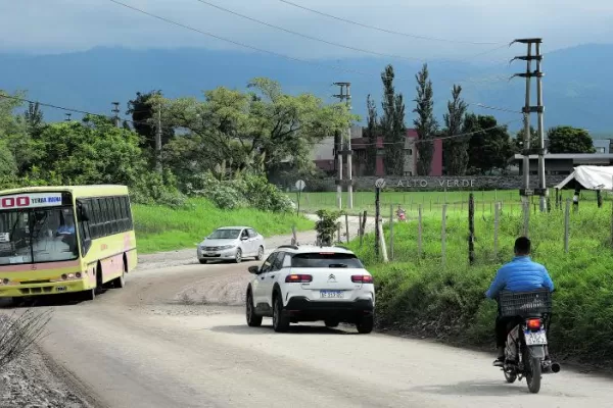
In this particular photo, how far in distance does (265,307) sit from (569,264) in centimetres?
632

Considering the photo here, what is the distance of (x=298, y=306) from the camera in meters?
20.2

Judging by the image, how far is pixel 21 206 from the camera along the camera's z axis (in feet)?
98.7

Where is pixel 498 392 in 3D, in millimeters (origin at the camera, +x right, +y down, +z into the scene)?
(2132, 2098, 12117)

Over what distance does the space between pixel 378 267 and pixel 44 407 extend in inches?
688

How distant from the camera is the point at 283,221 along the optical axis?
7906 cm

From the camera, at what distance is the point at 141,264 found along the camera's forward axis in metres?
48.0

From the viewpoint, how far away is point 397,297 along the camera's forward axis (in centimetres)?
2261

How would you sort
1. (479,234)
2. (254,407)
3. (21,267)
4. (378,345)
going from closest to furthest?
(254,407) < (378,345) < (21,267) < (479,234)

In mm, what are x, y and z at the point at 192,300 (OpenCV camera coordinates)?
(-3245, 2750, 31016)

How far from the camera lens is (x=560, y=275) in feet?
58.5

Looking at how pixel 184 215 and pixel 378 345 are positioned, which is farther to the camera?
pixel 184 215

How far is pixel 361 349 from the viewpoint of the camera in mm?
17453

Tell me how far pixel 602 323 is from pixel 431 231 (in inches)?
1068

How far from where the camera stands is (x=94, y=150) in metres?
67.3

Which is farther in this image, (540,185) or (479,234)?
(540,185)

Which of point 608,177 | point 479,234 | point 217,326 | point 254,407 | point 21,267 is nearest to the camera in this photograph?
point 254,407

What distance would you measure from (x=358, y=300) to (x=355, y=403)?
910 centimetres

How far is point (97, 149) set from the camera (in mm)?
68188

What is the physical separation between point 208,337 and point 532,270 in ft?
28.7

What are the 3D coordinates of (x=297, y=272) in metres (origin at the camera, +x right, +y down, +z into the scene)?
(-0.16, 1.29, 20.39)

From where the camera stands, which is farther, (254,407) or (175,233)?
(175,233)

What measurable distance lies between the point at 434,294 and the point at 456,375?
724 cm
